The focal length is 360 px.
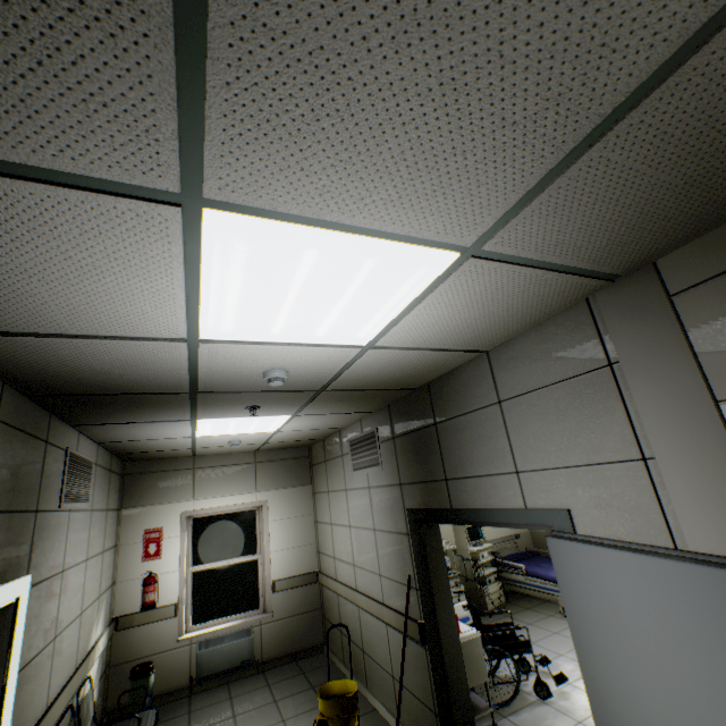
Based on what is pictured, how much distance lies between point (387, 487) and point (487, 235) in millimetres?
3336

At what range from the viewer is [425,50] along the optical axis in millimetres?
740

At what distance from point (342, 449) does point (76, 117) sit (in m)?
4.99

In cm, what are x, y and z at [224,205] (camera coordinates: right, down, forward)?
(-41, -47, 108)

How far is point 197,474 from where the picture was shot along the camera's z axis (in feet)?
20.0

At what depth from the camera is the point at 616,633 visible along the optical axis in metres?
1.68

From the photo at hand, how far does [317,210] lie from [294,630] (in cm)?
682

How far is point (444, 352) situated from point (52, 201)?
2.18 meters

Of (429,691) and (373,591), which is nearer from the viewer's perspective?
(429,691)

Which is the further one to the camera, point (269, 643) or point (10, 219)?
point (269, 643)

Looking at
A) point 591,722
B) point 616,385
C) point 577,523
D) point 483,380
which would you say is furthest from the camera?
point 591,722

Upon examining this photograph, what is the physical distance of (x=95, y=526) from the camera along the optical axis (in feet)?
13.5

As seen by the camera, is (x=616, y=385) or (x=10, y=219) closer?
(x=10, y=219)

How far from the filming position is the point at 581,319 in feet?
6.77

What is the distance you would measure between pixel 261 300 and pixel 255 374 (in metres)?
1.05

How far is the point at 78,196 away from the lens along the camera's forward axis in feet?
3.16

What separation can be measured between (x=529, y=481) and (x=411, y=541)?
174cm

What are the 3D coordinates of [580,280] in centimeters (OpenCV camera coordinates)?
(108, -41, 181)

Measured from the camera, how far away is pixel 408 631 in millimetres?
3572

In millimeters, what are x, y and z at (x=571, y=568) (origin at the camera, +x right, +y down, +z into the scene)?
(1113, 1101, 1941)

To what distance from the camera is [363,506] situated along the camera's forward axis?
4.69 meters

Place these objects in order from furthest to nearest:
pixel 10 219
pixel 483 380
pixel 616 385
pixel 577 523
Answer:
pixel 483 380, pixel 577 523, pixel 616 385, pixel 10 219

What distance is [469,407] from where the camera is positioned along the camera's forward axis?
2902 millimetres
